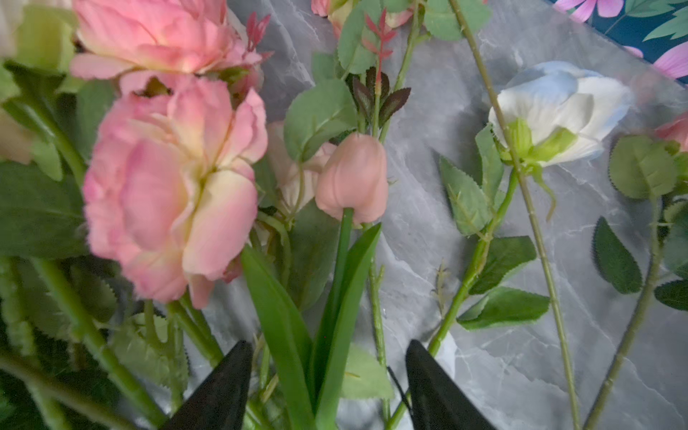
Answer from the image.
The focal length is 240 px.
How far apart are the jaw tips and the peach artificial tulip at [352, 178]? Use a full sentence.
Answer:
The distance from the fingertips to the peach artificial tulip at [352, 178] is 6.6 cm.
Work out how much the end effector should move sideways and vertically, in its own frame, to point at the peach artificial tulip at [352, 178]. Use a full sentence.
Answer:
The sideways and vertical offset from the gripper's axis to the peach artificial tulip at [352, 178] is 0.8 cm to the right and 5.7 cm up.
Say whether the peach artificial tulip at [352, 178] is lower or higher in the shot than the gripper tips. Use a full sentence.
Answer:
The peach artificial tulip at [352, 178] is higher in the shot.
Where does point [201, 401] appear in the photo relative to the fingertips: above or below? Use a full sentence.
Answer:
In the photo, point [201, 401] is below the fingertips.
